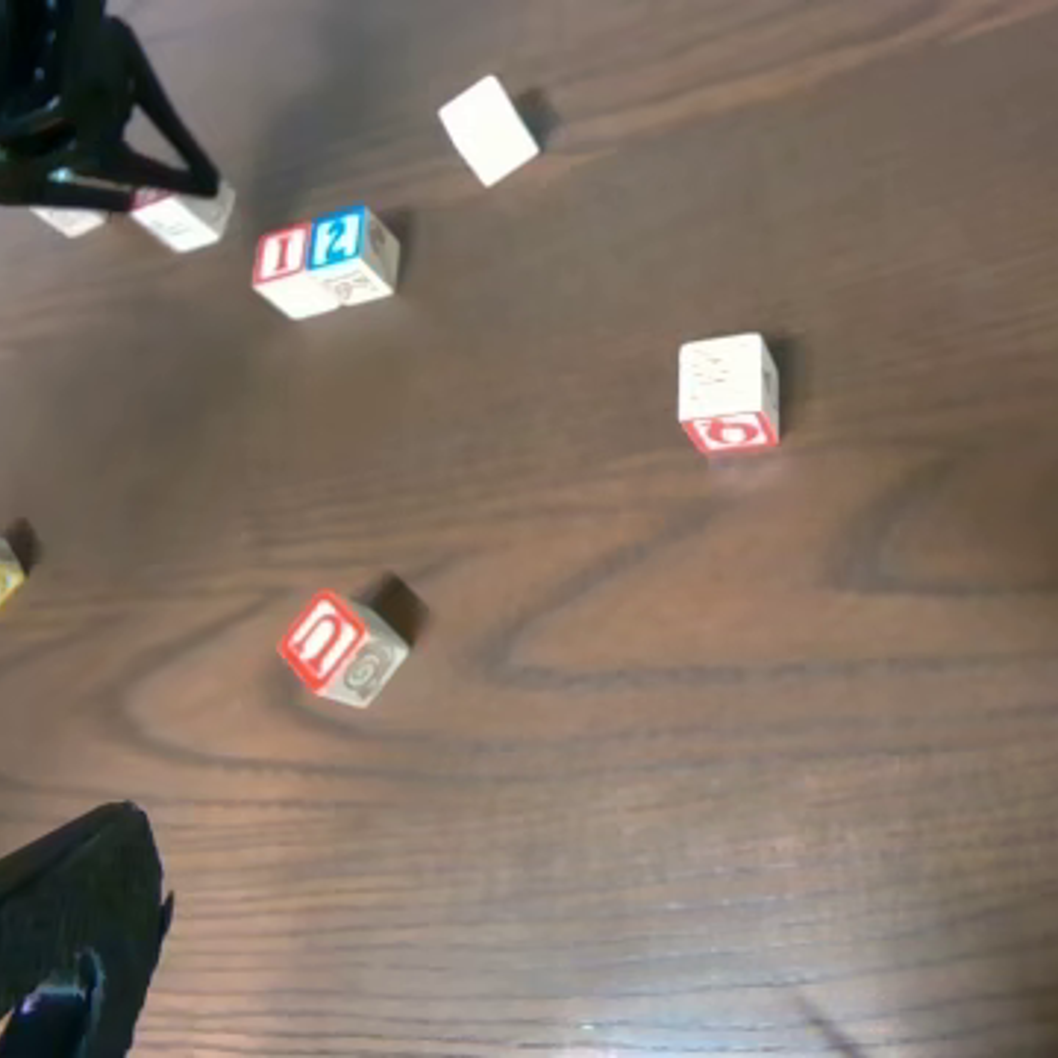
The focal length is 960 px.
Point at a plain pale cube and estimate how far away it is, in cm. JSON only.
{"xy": [489, 133], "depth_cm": 43.1}
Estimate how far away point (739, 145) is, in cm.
40.1
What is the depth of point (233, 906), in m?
0.37
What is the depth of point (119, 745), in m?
0.41
